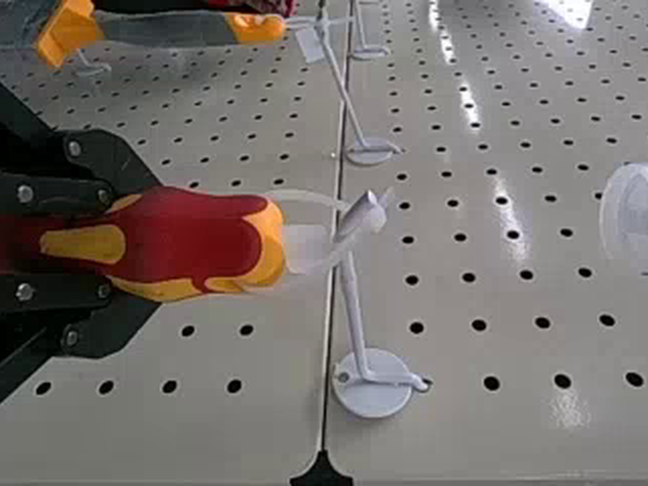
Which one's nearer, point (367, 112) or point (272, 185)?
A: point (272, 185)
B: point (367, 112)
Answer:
A
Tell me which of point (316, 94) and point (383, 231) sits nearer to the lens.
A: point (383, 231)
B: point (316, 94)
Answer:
A
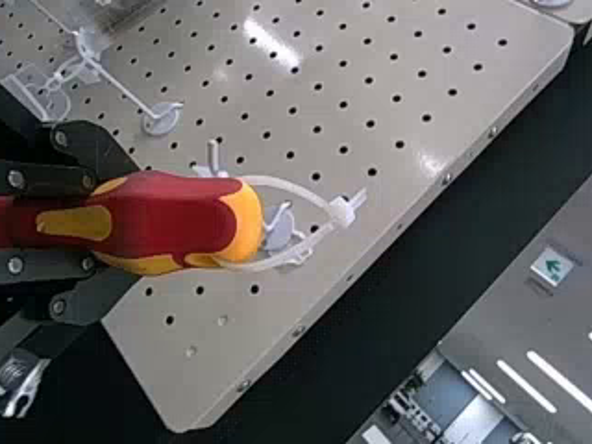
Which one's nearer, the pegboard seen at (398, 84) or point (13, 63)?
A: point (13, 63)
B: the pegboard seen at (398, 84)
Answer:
B
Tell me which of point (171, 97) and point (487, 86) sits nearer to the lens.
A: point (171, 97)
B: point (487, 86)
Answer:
B
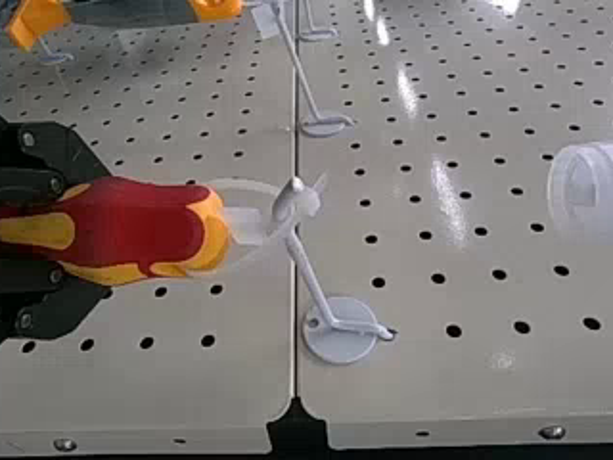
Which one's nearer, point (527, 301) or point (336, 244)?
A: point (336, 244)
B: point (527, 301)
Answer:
B
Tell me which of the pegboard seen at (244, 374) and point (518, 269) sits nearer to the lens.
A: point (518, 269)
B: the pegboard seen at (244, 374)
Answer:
B
